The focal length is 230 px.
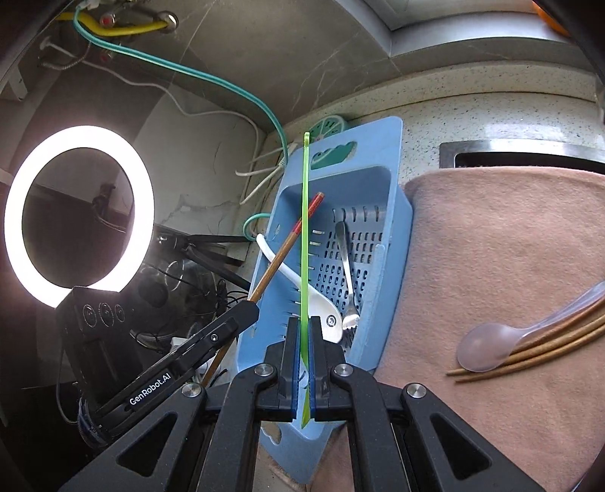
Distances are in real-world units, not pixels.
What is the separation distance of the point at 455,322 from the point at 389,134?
0.586ft

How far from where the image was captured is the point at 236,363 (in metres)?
0.29

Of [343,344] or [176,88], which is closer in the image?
[343,344]

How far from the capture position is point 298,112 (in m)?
0.40

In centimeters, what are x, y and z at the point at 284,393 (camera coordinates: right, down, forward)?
(-0.7, 4.6, 7.3)

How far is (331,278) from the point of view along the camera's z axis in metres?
0.30

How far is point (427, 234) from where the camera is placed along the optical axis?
191 mm

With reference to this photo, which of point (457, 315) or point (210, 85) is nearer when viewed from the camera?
point (457, 315)

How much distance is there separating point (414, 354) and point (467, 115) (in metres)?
0.30

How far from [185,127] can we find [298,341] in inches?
18.82

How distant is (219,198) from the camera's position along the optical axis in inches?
17.95

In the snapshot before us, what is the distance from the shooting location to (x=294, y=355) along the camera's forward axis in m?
0.09

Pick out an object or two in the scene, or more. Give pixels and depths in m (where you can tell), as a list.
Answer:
- translucent spoon (487, 348): 0.127 m
- metal fork (349, 280): 0.274 m
- white spoon (322, 310)
- towel (491, 265): 0.142 m

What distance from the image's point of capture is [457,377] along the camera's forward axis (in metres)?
0.14

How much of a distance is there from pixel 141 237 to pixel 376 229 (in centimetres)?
32.8

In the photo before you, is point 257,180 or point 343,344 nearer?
point 343,344

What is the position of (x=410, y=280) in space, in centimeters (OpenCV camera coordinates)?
(9.6, 1.6, 19.6)

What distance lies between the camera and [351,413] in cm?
6.6
